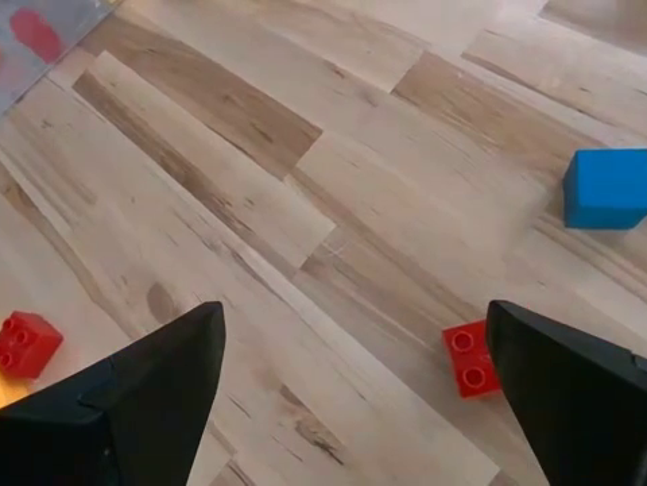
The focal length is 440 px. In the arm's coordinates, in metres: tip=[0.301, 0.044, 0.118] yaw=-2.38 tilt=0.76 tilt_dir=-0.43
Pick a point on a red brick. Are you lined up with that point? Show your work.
Red brick: pixel (468, 358)
Where the gripper would land if lowered vertically: (422, 357)
Gap right in the picture: about 0.023 m
Gap up in the picture: about -0.002 m
Picture right, in the arm's axes = (cos(yaw), sin(yaw)) = (cos(-2.38), sin(-2.38)) = (-0.724, -0.690)
Picture up, in the arm's axes = (-sin(yaw), cos(yaw)) = (0.690, -0.724)
Move = gap right * picture right + gap up * picture up = 0.023 * (-0.724, -0.690) + (-0.002) * (0.690, -0.724) = (-0.018, -0.014) m
Target = tip + move = (0.301, 0.044) + (-0.018, -0.014) = (0.283, 0.030) m
Length of the move = sqrt((-0.018)^2 + (-0.014)^2) = 0.023 m
Lined up (within 0.02 m)? 0.023 >= 0.02, so no
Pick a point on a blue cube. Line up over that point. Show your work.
Blue cube: pixel (609, 188)
Where the gripper would land if lowered vertically: (422, 357)
Gap right in the picture: about 0.092 m
Gap up in the picture: about 0.070 m
Picture right, in the arm's axes = (cos(yaw), sin(yaw)) = (cos(-2.38), sin(-2.38)) = (-0.724, -0.690)
Picture up, in the arm's axes = (-sin(yaw), cos(yaw)) = (0.690, -0.724)
Move = gap right * picture right + gap up * picture up = 0.092 * (-0.724, -0.690) + 0.070 * (0.690, -0.724) = (-0.018, -0.114) m
Target = tip + move = (0.301, 0.044) + (-0.018, -0.114) = (0.283, -0.070) m
Length of the move = sqrt((-0.018)^2 + (-0.114)^2) = 0.115 m
Lined up before the move (within 0.02 m)? 0.115 >= 0.02, so no
